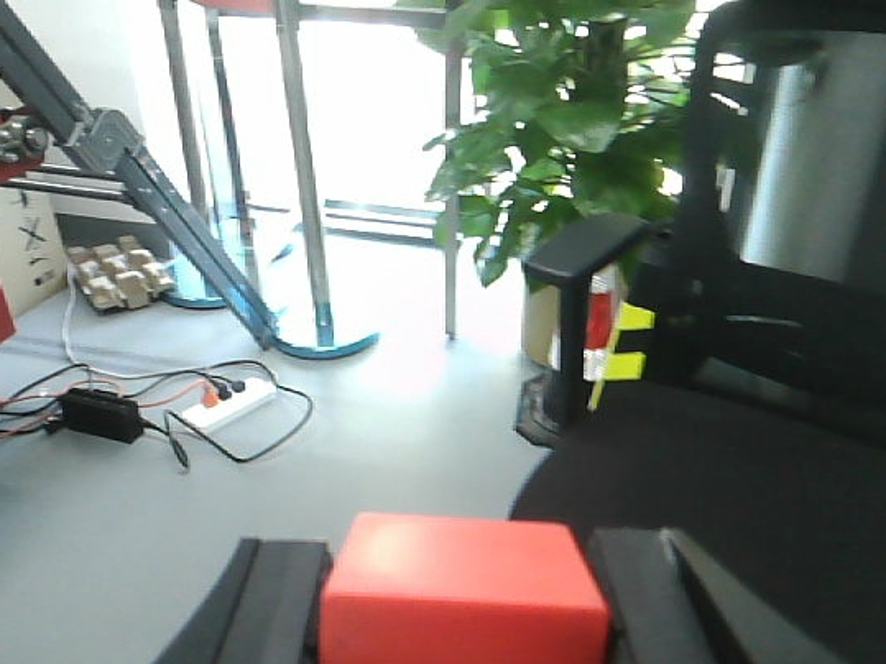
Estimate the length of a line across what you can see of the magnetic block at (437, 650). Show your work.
True span ≈ 3.1 cm
Edge pixels: (319, 650), (607, 650)
Apparent span = 607 − 319 = 288 px
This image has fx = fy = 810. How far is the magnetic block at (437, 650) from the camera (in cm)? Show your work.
Distance = focal length × true span / apparent span = 810 × 3.1 / 288 = 8.7 cm
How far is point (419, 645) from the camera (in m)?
0.088
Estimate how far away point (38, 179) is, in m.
1.592
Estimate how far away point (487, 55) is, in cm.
167.4
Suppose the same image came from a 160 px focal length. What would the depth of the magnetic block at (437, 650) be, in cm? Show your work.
Distance = focal length × true span / apparent span = 160 × 3.1 / 288 = 1.7 cm
